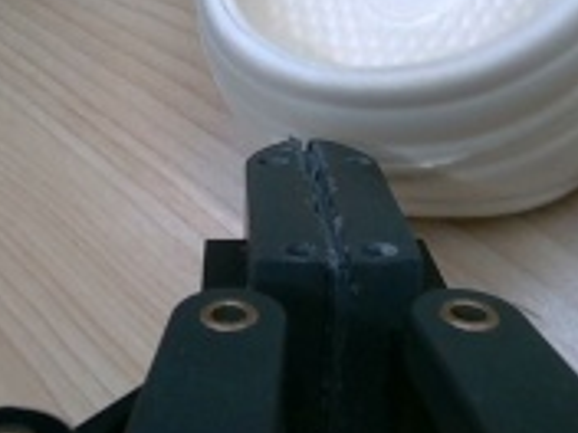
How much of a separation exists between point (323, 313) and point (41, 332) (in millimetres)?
94

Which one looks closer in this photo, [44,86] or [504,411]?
[504,411]

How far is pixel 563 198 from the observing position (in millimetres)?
140

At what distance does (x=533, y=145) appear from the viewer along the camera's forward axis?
12.4cm

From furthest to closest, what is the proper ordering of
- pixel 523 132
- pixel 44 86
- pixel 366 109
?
1. pixel 44 86
2. pixel 523 132
3. pixel 366 109

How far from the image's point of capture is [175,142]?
0.168 m

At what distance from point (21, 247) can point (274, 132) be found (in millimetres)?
78

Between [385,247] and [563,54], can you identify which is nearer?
[385,247]

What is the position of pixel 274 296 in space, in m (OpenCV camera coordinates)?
(-0.002, 0.009, 0.080)

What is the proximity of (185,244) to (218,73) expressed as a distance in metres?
0.043

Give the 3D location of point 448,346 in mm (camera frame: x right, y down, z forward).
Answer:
(15, 12, 70)

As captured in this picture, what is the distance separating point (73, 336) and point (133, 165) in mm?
42

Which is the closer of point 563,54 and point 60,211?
point 563,54

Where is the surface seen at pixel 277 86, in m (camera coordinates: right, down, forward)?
(-0.002, -0.020, 0.107)

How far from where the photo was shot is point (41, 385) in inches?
5.87

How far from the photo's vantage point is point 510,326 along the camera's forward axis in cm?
7.4

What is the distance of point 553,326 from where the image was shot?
0.130 metres

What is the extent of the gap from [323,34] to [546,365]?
0.072 metres

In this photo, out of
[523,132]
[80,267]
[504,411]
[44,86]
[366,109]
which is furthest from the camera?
[44,86]

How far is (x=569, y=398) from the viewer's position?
0.209ft

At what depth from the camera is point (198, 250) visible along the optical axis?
0.505ft

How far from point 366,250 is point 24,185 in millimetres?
120

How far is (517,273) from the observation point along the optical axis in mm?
136
